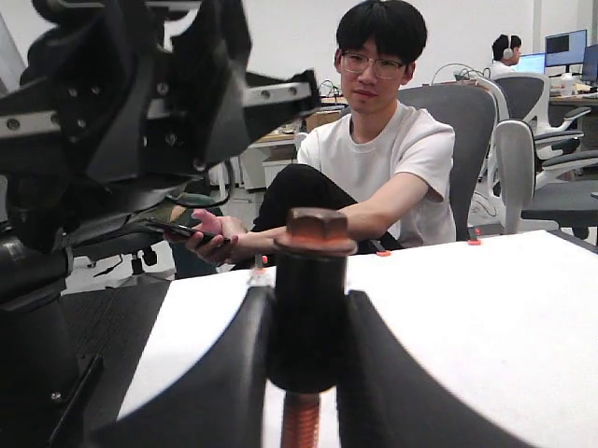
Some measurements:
Prompt: Of pixel <58, 285> and pixel <335, 264>, which sits deeper in the scene? Answer in a sentence.
Response: Pixel <58, 285> lies farther out.

Prompt: If I'm looking through this camera, how far away is the bolt near <317, 232>? Answer in a sentence.
Response: The bolt near <317, 232> sits about 107mm away.

Prompt: How far back from the lens is pixel <284, 20>? Answer in a sentence.
Response: That's 3461mm.

